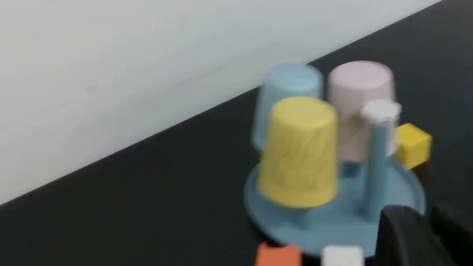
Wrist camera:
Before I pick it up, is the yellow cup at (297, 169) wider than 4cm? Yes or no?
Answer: yes
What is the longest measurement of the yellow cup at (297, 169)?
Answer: ~11.2cm
